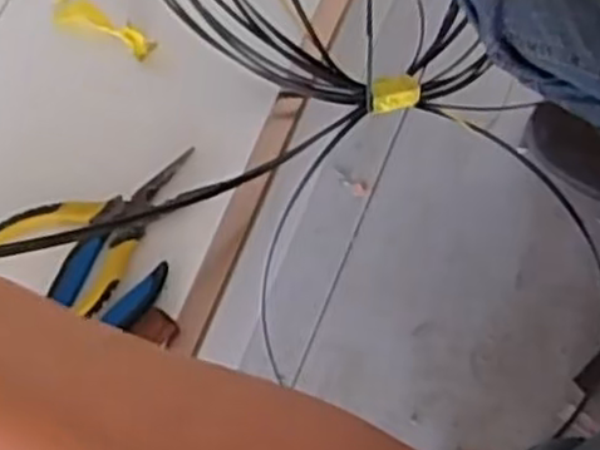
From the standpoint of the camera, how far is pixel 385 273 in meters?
0.779

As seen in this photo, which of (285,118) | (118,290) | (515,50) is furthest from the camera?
(285,118)

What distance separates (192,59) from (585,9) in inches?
11.64

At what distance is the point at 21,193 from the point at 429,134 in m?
0.374

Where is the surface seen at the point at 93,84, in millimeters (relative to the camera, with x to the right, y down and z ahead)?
(-145, -99, 630)

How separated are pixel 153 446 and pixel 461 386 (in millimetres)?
528

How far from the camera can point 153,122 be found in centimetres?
62.9

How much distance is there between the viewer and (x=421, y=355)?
0.754m

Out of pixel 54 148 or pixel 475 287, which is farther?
pixel 475 287

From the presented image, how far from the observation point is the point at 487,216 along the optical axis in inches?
30.96

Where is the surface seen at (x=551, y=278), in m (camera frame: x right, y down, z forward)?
(0.222, 0.048, 0.763)

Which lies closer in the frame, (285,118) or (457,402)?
(285,118)

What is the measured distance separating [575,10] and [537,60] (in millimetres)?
43

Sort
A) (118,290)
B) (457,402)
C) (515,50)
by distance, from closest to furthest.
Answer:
(515,50) → (118,290) → (457,402)

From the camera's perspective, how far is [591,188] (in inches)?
30.43

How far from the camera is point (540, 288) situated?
763 mm

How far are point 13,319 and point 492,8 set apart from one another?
0.324 metres

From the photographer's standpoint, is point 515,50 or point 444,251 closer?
point 515,50

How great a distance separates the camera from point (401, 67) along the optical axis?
773mm

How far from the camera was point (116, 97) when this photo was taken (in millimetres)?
632

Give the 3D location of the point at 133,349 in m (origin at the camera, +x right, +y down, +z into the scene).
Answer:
(-0.052, 0.039, 0.278)

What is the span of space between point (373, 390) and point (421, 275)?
0.365ft

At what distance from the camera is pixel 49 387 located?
24.9cm
